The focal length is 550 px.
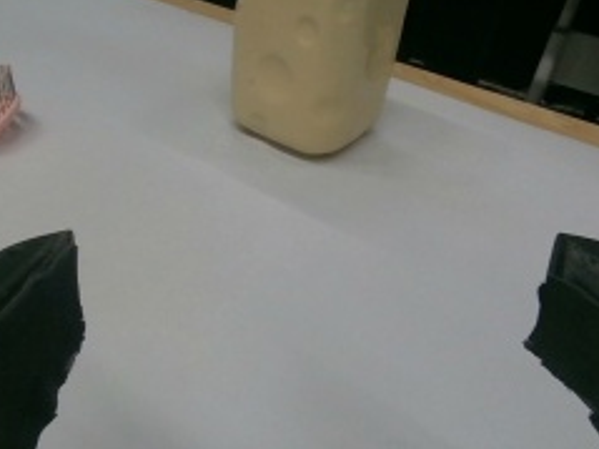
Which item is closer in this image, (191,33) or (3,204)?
(3,204)

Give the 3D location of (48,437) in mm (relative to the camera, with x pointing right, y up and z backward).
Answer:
(-83, -71, -173)

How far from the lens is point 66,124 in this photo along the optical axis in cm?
34.2

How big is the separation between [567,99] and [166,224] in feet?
5.564

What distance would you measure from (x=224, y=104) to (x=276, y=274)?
0.601ft

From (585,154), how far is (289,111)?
218 millimetres

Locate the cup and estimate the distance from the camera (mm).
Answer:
(319, 41), 295 mm

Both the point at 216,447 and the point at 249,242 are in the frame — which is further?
the point at 249,242

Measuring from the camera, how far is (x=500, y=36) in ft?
5.372

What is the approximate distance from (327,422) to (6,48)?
404 mm

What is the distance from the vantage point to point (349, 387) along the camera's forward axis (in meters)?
0.209

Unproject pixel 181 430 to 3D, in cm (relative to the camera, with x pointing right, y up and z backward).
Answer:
(-4.1, -7.1, -18.3)

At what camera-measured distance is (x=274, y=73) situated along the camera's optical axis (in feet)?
1.048

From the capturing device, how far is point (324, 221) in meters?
0.293

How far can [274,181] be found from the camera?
12.56 inches

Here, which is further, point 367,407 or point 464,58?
point 464,58

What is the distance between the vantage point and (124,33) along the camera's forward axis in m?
0.488

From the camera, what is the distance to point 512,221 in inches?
12.49
